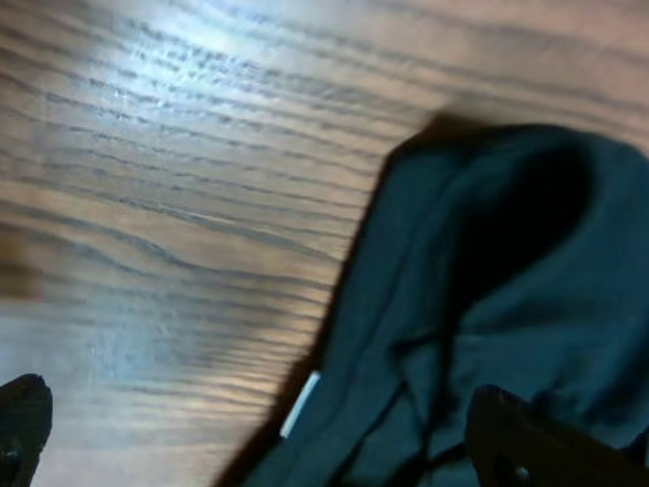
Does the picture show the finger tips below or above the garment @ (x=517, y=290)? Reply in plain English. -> The finger tips appear below the garment @ (x=517, y=290) in the picture.
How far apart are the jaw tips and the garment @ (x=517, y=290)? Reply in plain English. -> About 106 millimetres.
